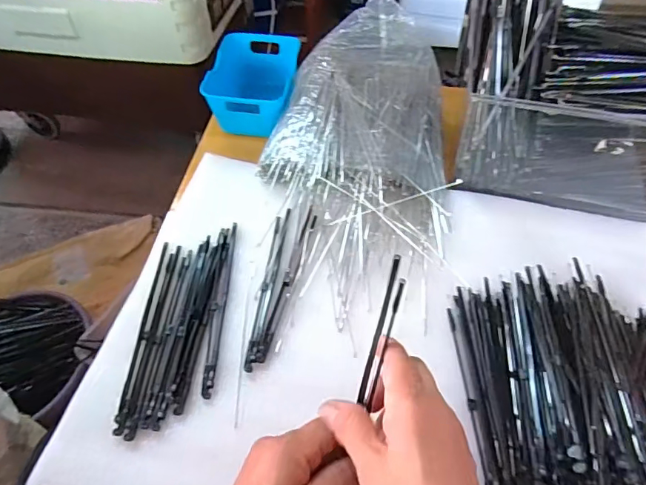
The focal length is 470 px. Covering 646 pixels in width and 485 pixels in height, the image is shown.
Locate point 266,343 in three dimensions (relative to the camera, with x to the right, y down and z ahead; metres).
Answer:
(-0.051, 0.091, 0.419)

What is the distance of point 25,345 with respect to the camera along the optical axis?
851mm

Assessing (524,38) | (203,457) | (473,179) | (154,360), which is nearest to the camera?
(203,457)

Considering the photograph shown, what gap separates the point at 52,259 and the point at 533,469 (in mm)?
1040

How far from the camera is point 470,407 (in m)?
0.39

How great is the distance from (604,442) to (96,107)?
1.37m

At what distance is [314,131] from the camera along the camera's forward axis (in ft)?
1.73

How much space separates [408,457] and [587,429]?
0.16 meters

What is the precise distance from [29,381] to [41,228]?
1.624 feet

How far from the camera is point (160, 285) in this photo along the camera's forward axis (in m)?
0.45

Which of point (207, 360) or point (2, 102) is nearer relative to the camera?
point (207, 360)

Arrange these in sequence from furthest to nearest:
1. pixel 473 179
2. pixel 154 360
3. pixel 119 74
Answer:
pixel 119 74
pixel 473 179
pixel 154 360

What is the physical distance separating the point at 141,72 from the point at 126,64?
0.116ft

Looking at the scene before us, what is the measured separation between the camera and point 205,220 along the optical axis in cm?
50.0

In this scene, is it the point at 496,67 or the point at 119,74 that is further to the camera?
the point at 119,74

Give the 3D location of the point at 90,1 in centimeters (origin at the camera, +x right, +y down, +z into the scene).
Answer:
(-48.0, -49.6, 96.1)

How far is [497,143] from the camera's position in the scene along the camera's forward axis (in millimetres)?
504

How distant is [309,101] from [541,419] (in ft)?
1.32

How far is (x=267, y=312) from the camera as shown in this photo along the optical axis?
0.44m

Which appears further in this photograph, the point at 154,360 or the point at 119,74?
the point at 119,74

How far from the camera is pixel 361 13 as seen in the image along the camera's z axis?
59.4cm

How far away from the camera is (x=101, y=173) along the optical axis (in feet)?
4.38

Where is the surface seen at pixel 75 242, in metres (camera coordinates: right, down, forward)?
(-0.562, 0.001, 1.059)
